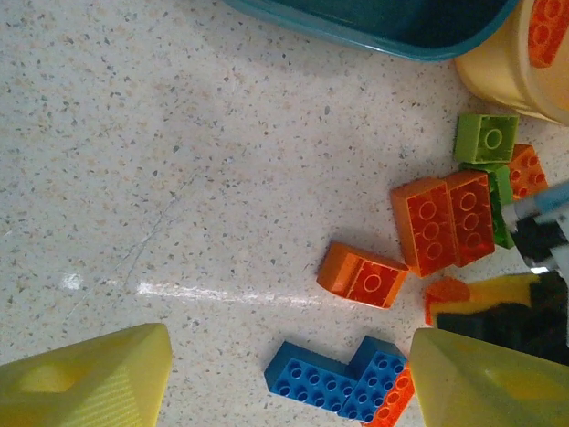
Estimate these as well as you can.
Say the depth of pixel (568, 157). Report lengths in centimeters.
About 28.4cm from the camera.

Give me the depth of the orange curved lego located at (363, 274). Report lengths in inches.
It's 9.5in away.

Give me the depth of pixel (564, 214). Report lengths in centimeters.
Pixel (564, 214) sits about 16.3cm away.

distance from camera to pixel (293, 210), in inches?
9.3in from the camera.

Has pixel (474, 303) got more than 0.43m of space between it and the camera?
no

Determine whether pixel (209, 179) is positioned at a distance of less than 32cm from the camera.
yes

